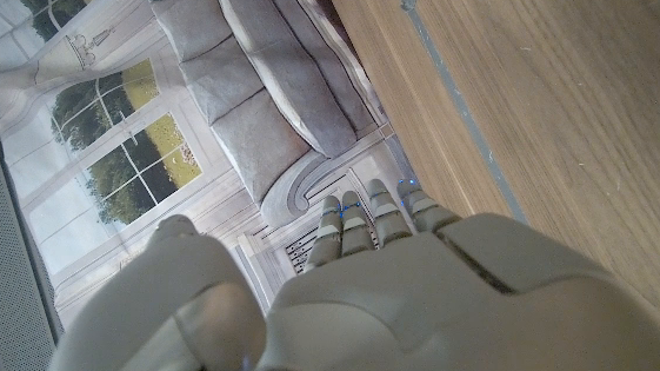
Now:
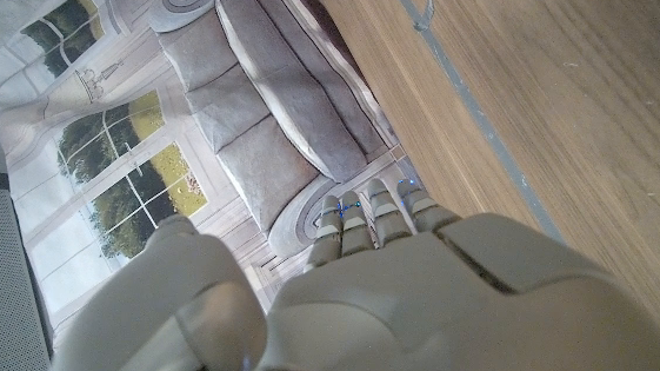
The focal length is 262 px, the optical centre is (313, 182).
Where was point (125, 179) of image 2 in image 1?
[120, 148]
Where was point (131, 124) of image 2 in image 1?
[125, 93]
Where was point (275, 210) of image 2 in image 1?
[268, 182]
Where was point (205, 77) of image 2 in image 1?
[199, 47]
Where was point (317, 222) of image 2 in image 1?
[307, 194]
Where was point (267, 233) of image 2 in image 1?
[260, 204]
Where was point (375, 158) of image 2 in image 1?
[365, 135]
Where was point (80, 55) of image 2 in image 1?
[70, 20]
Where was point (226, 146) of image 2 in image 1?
[220, 119]
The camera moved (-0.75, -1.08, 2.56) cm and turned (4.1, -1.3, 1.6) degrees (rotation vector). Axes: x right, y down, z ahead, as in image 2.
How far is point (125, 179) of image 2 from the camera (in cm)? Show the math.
Match in image 1: (120, 148)
Lens distortion: small
Corrected for the turn = (120, 148) rotated by (-4.1, 1.3, -1.6) degrees = (130, 172)
Disparity in y = 172 - 179 = -7 px, too small to triangulate
Depth by eye ≈ 61.4 cm
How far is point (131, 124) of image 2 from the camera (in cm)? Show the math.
Match in image 1: (125, 93)
Lens distortion: small, but non-square pixels can throw off triangulation
Depth by eye ≈ 63.6 cm
